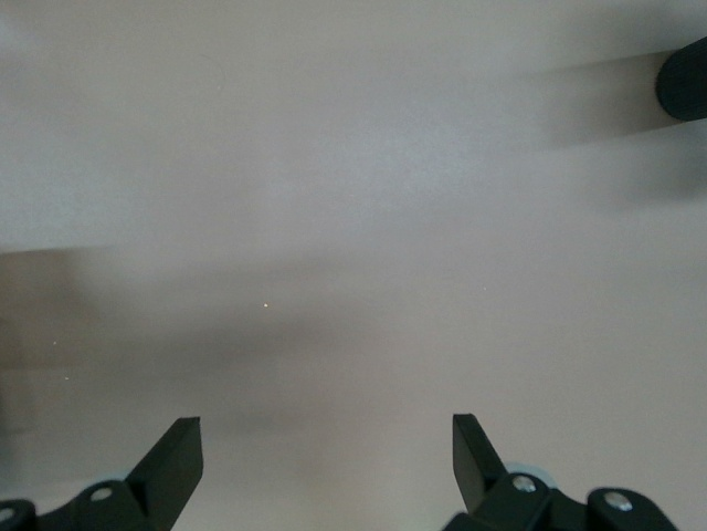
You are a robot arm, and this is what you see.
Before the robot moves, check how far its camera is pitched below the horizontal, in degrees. about 82 degrees
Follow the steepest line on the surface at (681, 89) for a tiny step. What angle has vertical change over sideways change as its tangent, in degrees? about 89 degrees
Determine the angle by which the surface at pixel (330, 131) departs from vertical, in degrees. about 90 degrees
